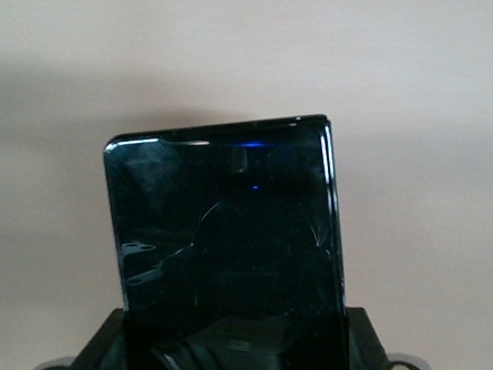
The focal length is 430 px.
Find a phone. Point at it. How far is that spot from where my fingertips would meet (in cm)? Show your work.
Where the fingertips would meet: pixel (241, 322), depth ≈ 16.4 cm
Phone: pixel (226, 215), depth ≈ 13.2 cm
Forward = object depth - fingertip depth = 13.2 - 16.4 = -3.2 cm
Right of the fingertips ≈ -0.2 cm
Down from the fingertips ≈ -4.5 cm
Straight-line distance = sqrt(forward^2 + right^2 + down^2) = sqrt((-3.2)^2 + (-0.2)^2 + (-4.5)^2) = 5.5 cm
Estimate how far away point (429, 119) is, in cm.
21.9
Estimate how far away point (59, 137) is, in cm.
19.1
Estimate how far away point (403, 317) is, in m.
0.24
